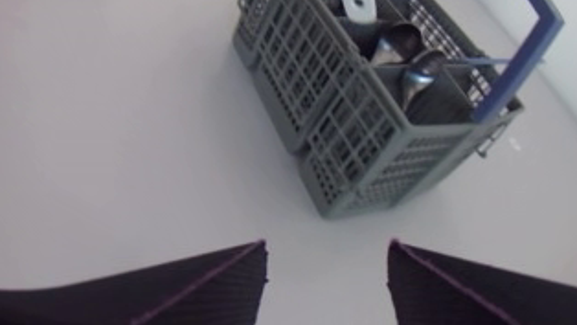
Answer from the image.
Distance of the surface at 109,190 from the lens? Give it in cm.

approx. 26.8 centimeters

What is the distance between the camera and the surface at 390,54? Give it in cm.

approx. 30.0 centimeters

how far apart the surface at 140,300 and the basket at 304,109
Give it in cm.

approx. 24.2 centimeters

